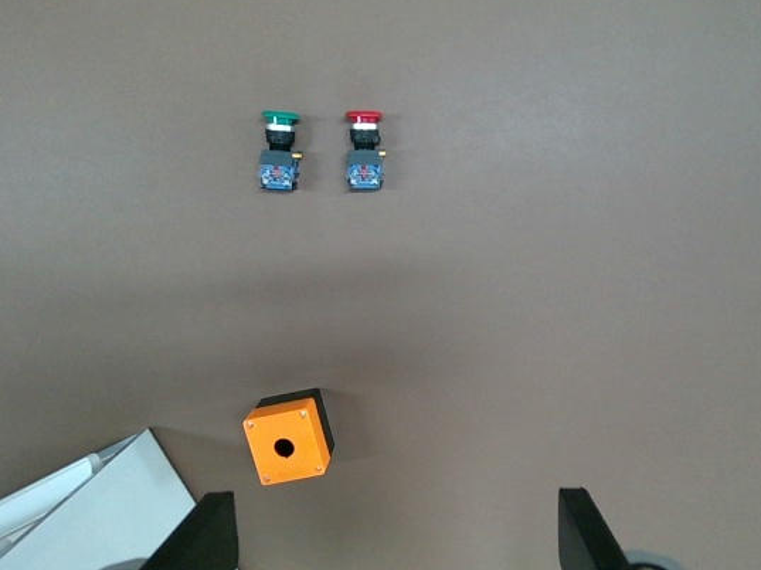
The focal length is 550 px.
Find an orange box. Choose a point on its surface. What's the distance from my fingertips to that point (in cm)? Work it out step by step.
Where the fingertips would meet: at (398, 499), depth ≈ 16.4 cm
Orange box: at (286, 428), depth ≈ 58.2 cm
Ahead = object depth - fingertip depth = 58.2 - 16.4 = 41.8 cm
Right of the fingertips ≈ -14.6 cm
Down from the fingertips ≈ 7.7 cm
Total distance = √(ahead² + right² + down²) = √(41.8² + (-14.6)² + 7.7²) = 44.9 cm
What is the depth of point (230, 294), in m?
0.618
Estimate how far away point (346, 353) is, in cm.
63.0
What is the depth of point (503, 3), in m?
0.552
